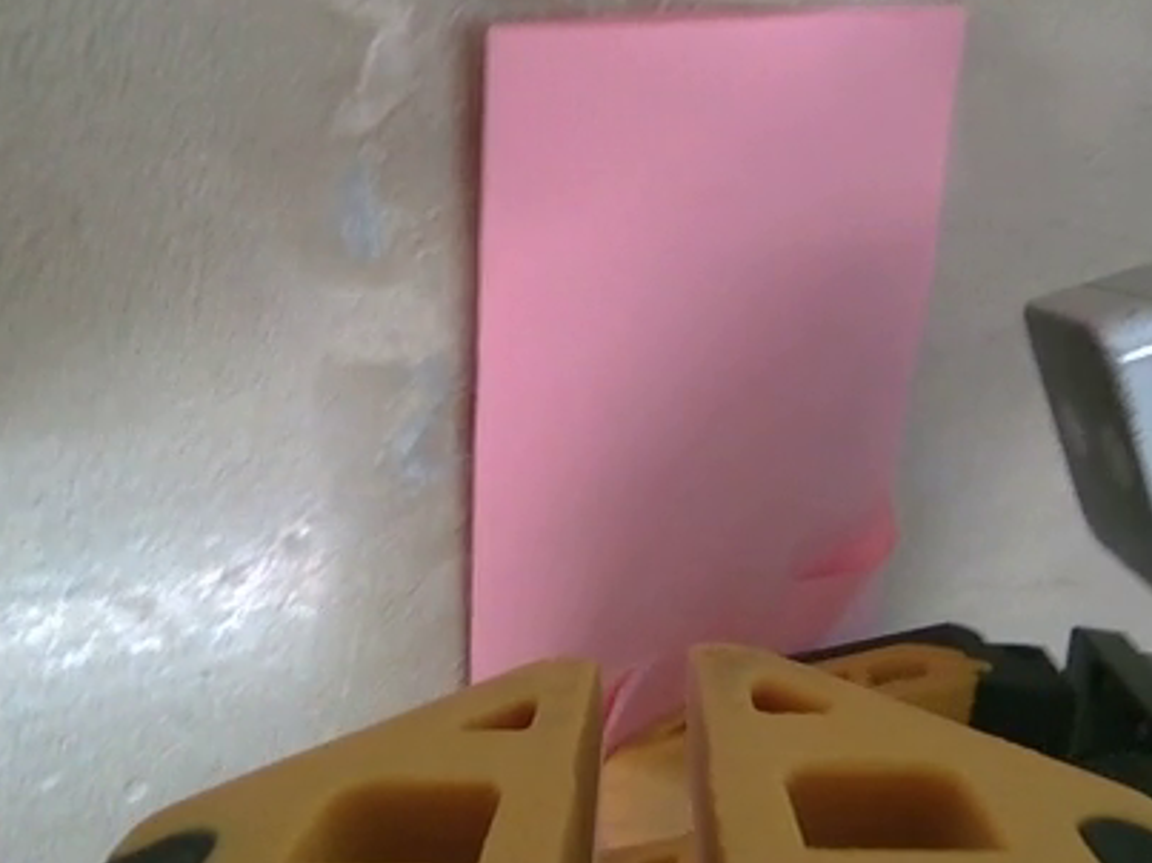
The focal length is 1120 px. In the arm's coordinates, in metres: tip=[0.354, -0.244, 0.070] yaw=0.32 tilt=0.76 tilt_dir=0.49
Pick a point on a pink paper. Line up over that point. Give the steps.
Pink paper: at (716, 184)
Going straight down, the gripper lands at: (333, 474)
Offset right in the picture ≈ 0.060 m
Offset up in the picture ≈ 0.025 m
Picture right, in the arm's axes = (cos(yaw), sin(yaw)) = (cos(0.32), sin(0.32)) = (0.949, 0.315)
Picture up, in the arm's axes = (-sin(yaw), cos(yaw)) = (-0.315, 0.949)
Move = offset right × picture right + offset up × picture up = 0.060 × (0.949, 0.315) + 0.025 × (-0.315, 0.949) = (0.049, 0.043) m
New position = tip + move = (0.354, -0.244) + (0.049, 0.043) = (0.403, -0.201) m
Length of the move = √(0.049² + 0.043²) = 0.065 m
Lined up already (within 0.02 m)? 0.065 ≥ 0.02, so no
